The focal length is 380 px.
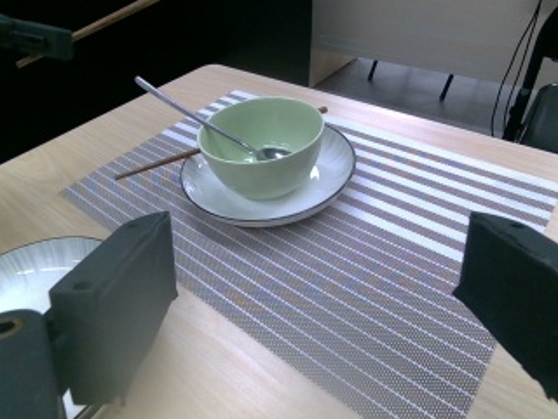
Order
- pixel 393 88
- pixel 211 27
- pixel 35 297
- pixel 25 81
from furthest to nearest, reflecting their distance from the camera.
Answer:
pixel 393 88 → pixel 211 27 → pixel 25 81 → pixel 35 297

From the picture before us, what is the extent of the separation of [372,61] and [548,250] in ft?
7.687

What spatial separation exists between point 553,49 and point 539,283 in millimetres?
798

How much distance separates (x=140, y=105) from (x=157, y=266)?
22.55 inches

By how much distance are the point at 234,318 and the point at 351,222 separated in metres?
0.140

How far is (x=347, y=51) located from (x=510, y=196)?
1538 mm

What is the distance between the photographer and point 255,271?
32.7 centimetres

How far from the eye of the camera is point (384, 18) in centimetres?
152.3

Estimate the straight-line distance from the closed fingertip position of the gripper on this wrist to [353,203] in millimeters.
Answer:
272

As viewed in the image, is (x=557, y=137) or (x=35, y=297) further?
(x=557, y=137)

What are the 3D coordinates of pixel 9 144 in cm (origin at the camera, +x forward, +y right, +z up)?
(121.5, -86.4, 21.0)

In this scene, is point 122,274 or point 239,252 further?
point 239,252

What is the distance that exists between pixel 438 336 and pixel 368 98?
5.855 feet

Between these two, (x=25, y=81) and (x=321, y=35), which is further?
(x=321, y=35)

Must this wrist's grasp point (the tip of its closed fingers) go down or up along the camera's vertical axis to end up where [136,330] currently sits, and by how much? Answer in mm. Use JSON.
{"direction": "down", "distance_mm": 18}

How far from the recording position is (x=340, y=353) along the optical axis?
0.872ft

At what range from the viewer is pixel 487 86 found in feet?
6.117

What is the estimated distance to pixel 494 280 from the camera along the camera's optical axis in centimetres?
8.7

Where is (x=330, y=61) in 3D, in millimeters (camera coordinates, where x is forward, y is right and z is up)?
(2080, 284, 814)

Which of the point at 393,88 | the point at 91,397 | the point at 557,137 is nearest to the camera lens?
the point at 91,397

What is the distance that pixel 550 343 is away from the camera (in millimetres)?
71

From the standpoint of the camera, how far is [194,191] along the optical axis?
0.384 m

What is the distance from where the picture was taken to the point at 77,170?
1.565 ft

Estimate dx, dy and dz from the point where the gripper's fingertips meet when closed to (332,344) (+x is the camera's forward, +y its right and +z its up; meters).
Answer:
(0.158, 0.028, -0.091)

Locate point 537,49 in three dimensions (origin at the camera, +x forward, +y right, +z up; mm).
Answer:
(683, 476, 294)

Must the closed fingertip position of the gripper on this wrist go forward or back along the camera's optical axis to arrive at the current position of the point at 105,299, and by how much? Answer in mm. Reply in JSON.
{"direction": "back", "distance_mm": 48}

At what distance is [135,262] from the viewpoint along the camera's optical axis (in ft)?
0.246
